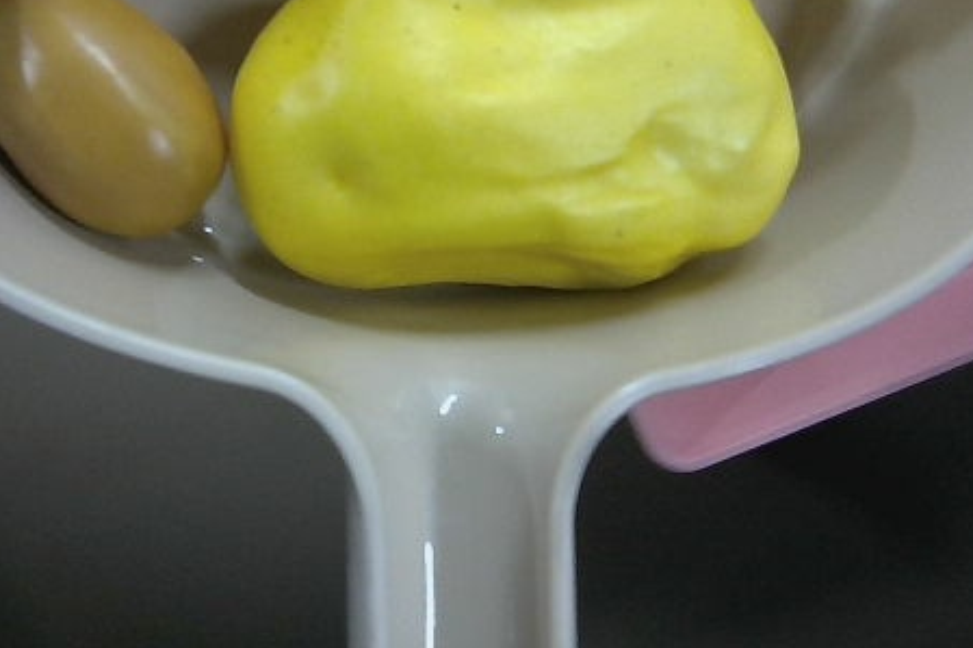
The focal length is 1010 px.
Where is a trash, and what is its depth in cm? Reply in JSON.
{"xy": [510, 113], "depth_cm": 15.2}
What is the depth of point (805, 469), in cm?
43.2
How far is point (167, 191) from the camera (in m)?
0.166
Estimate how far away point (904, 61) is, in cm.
18.4
